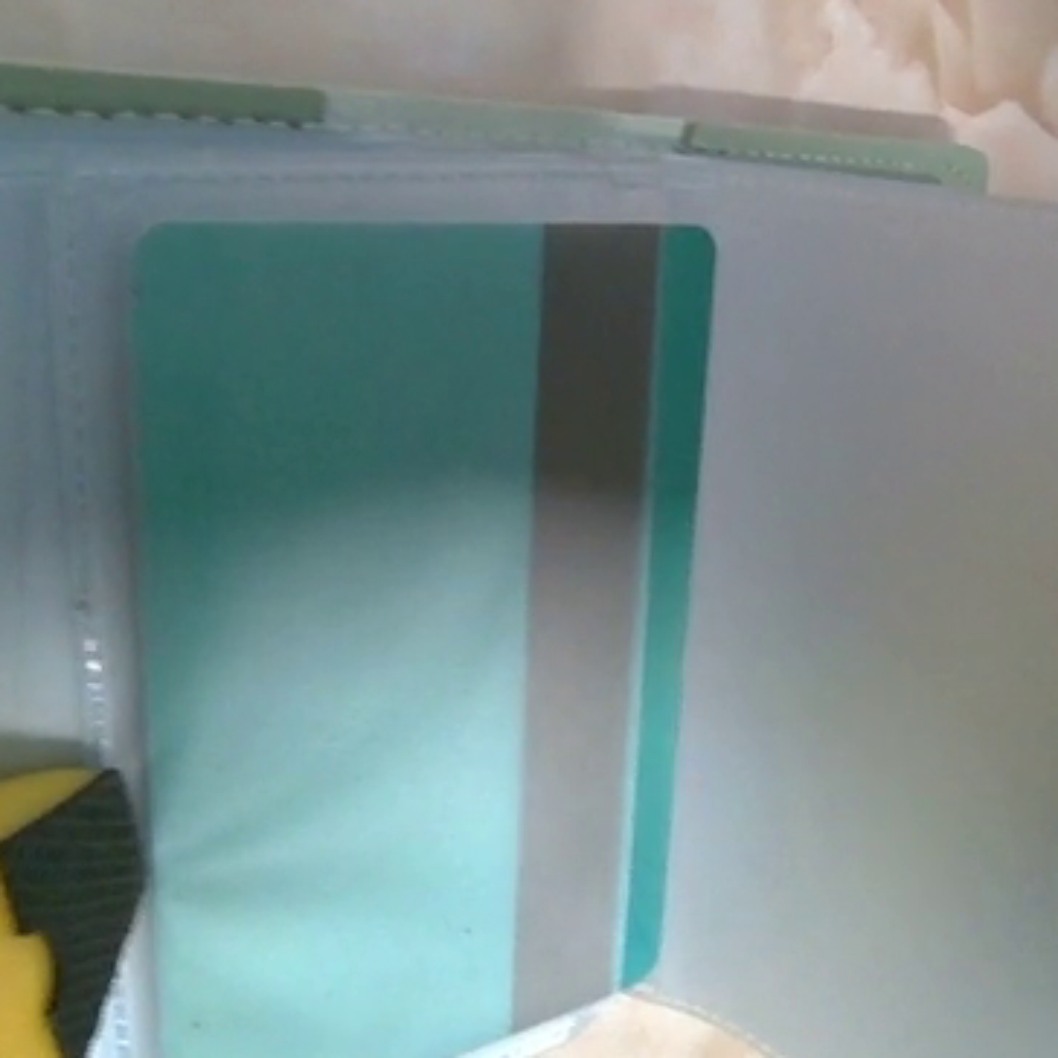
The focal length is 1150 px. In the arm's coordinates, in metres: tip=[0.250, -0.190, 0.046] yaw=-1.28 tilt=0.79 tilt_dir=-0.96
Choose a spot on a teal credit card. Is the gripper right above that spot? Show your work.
Teal credit card: pixel (341, 635)
Spot straight below the gripper: (450, 721)
Offset right in the image ≈ -0.011 m
Offset up in the image ≈ 0.013 m
Image right, in the arm's axes = (cos(yaw), sin(yaw)) = (cos(-1.28), sin(-1.28)) = (0.287, -0.958)
Image up, in the arm's axes = (-sin(yaw), cos(yaw)) = (0.958, 0.287)
Move = offset right × image right + offset up × image up = -0.011 × (0.287, -0.958) + 0.013 × (0.958, 0.287) = (0.009, 0.014) m
New position = tip + move = (0.250, -0.190) + (0.009, 0.014) = (0.259, -0.176) m
Length of the move = √(0.009² + 0.014²) = 0.017 m
Lined up (within 0.02 m)? 0.017 < 0.02, so yes
